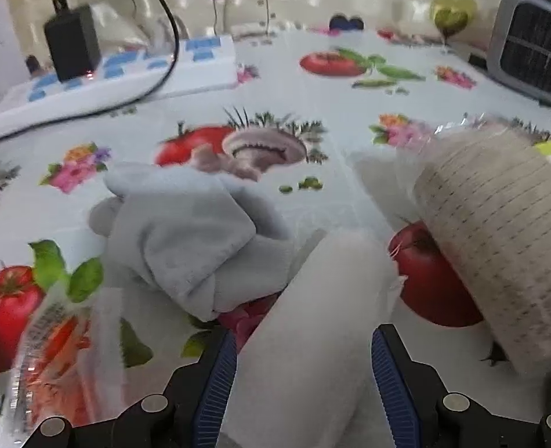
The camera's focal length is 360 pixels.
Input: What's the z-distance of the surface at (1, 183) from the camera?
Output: 0.226 meters.
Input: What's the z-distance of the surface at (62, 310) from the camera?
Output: 0.128 meters.
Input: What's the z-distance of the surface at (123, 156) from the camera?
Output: 0.238 meters.
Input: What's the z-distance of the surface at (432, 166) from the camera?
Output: 0.153 meters.
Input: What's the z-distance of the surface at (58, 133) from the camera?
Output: 0.266 meters.
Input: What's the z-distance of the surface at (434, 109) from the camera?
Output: 0.285 meters.
